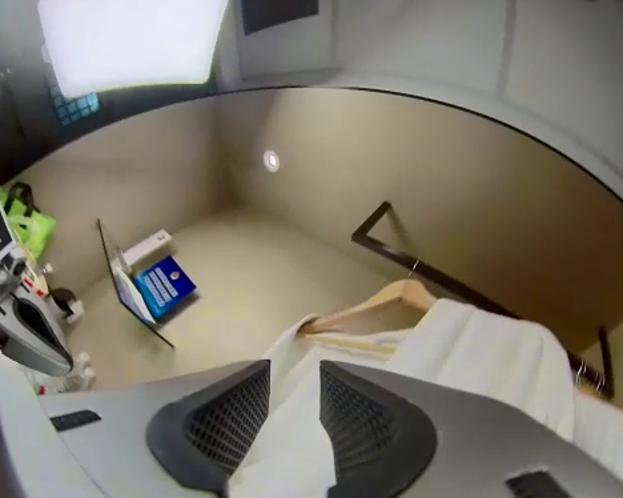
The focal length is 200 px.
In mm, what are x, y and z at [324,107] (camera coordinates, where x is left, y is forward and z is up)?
(-41, 518, 409)

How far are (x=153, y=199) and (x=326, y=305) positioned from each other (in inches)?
34.03

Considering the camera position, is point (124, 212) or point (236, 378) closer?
point (236, 378)

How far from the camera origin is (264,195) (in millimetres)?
918

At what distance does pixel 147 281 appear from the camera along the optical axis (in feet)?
1.933

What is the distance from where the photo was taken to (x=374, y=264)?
2.418 feet

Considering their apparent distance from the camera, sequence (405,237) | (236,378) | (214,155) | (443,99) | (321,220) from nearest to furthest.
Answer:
(236,378) → (443,99) → (405,237) → (321,220) → (214,155)

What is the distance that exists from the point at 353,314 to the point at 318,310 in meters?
0.265

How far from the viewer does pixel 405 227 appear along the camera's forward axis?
57.7 cm

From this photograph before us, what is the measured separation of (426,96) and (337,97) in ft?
0.759

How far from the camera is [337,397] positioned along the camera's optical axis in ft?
0.278

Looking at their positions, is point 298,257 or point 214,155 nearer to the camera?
point 298,257

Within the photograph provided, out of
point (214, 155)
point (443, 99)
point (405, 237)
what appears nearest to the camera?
point (443, 99)

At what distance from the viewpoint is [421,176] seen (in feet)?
1.543

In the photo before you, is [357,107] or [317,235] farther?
[317,235]

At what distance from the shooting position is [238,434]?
7.0 centimetres

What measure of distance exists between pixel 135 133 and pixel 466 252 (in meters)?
1.208

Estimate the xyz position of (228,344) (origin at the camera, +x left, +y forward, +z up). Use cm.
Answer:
(23.8, 51.9, -27.5)

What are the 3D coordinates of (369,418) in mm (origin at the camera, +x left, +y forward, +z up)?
(-24, 63, -65)

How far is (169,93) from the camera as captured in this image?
0.616 m

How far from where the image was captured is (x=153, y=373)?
1.382 feet

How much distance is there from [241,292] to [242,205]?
22.81 inches

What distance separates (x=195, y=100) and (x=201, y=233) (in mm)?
621
